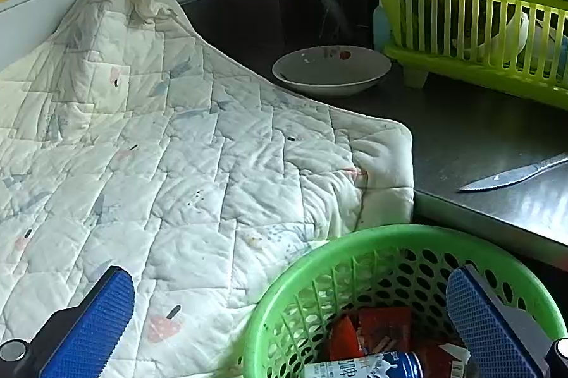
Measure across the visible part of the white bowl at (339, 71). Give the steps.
True size: about 18.1 cm
Edges: (272, 71), (388, 71)
Size in the image = 388 - 272 = 116 px
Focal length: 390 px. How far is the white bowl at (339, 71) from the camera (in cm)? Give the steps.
Distance from the camera = focal length * true size / size in the image = 390 * 18.1 / 116 = 60.9 cm
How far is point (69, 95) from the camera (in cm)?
53.2
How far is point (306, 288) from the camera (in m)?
0.354
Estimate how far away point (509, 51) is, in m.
0.437
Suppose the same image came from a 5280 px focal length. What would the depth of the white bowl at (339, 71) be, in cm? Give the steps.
Distance from the camera = focal length * true size / size in the image = 5280 * 18.1 / 116 = 823.9 cm
